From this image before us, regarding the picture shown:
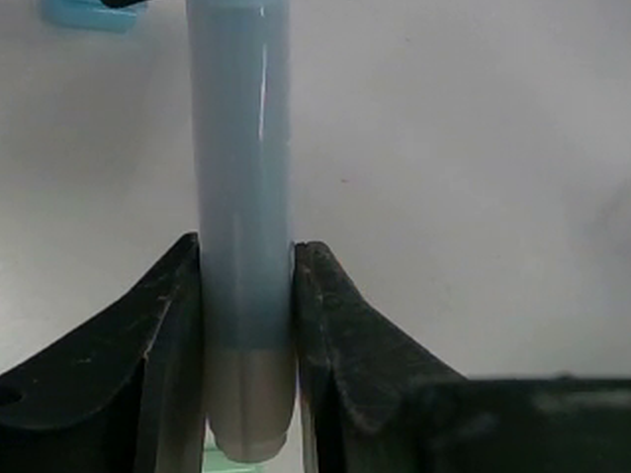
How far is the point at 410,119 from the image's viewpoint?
432mm

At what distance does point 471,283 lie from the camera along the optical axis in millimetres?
402

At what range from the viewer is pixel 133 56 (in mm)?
355

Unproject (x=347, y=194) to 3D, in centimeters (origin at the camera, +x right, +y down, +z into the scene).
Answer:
(1.5, -2.1, 38.5)

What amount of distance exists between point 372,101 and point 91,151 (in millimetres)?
166

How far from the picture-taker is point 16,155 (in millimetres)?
306

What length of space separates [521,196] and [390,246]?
0.108 m

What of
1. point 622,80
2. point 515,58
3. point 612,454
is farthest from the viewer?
point 622,80

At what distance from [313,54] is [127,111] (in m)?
0.120

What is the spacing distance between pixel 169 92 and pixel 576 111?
29.3cm

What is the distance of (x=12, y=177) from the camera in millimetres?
301

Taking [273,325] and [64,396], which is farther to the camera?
[273,325]

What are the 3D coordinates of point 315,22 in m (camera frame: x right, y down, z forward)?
(0.000, -0.120, 0.427)

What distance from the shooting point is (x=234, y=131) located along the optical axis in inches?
4.32

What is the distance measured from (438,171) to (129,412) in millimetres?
370

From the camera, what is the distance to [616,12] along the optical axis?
0.608 metres

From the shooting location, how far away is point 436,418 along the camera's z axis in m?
0.035

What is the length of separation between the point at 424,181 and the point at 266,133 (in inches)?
12.32

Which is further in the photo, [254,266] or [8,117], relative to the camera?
[8,117]

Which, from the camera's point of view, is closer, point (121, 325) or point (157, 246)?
point (121, 325)

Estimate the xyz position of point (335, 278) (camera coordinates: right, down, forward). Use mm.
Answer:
(3, 6, 119)

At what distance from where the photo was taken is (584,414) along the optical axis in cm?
3.5

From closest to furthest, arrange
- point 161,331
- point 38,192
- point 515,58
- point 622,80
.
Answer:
point 161,331 < point 38,192 < point 515,58 < point 622,80
